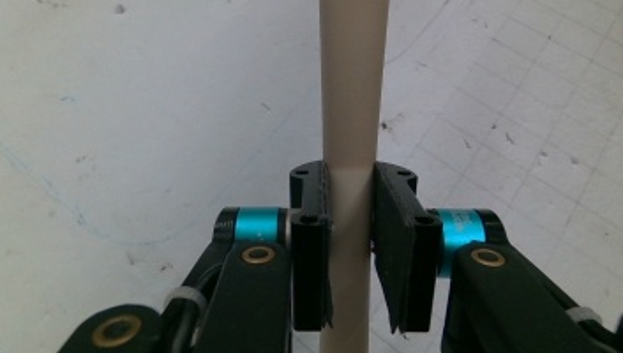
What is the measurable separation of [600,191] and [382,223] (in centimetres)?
13.7

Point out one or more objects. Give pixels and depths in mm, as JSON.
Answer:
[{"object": "light handle", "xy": [350, 97], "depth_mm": 86}]

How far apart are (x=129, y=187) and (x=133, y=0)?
110 millimetres

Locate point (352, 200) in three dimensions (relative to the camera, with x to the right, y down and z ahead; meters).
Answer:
(0.010, 0.006, 0.095)

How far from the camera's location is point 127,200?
0.165m

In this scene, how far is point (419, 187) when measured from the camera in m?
0.169

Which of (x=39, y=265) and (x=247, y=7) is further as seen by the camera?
(x=247, y=7)

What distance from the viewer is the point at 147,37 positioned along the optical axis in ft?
0.649

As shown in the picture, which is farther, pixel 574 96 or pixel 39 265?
pixel 574 96

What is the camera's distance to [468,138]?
179mm

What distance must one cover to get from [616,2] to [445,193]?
0.160 metres

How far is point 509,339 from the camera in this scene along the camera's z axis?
0.051 meters

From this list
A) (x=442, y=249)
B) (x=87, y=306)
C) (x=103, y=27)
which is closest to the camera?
(x=442, y=249)

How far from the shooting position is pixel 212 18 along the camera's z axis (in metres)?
0.203

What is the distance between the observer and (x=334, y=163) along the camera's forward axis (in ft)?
0.306

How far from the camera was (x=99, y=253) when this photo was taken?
0.156 metres

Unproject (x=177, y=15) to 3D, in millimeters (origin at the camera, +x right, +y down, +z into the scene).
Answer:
(-72, -87, 204)
